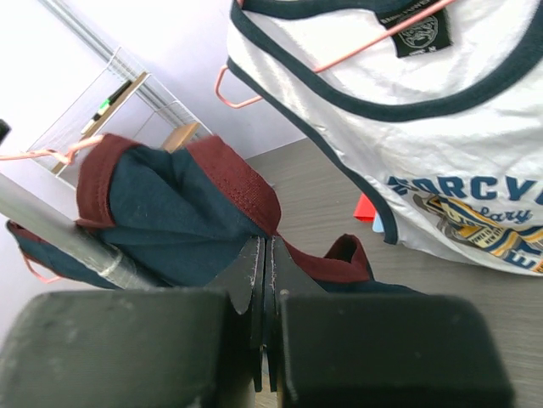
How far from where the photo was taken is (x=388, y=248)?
1.767ft

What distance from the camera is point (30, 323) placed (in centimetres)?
3.2

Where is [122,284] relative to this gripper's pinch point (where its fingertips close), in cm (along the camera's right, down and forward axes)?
(-11.0, 4.3, 9.9)

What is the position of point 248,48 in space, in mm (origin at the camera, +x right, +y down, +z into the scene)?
(-21, -129, 277)

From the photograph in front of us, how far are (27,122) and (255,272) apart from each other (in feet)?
3.045

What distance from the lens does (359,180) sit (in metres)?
0.352

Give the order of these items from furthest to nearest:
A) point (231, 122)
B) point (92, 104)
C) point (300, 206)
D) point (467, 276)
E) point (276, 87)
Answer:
point (231, 122) → point (92, 104) → point (300, 206) → point (467, 276) → point (276, 87)

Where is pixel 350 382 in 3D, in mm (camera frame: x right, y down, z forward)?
(7, 16, 30)

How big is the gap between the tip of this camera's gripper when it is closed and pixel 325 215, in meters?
0.552

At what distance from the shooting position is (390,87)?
0.259 metres

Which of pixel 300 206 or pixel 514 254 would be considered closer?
pixel 514 254

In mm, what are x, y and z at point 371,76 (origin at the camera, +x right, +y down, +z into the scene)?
(78, -99, 260)

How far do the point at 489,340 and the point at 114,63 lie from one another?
3.628ft

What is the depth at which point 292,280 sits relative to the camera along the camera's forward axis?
9.2cm

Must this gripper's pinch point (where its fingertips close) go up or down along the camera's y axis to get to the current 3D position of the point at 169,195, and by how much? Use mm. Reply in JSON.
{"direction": "up", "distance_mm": 23}

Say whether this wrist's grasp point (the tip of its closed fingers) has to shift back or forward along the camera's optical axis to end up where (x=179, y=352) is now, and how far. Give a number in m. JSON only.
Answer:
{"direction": "back", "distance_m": 0.114}

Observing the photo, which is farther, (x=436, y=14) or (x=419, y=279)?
(x=419, y=279)

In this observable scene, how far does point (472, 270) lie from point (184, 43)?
808 millimetres

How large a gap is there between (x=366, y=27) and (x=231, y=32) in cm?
11.1

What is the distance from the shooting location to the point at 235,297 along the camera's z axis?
80 millimetres

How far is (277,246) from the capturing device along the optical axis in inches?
5.07

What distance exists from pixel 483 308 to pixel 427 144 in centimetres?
26.9

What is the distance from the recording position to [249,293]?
0.083 meters

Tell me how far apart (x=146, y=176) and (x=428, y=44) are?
19.6 centimetres

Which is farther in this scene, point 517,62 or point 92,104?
point 92,104

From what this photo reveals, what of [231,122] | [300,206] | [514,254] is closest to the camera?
[514,254]

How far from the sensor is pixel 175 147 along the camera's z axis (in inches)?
31.79
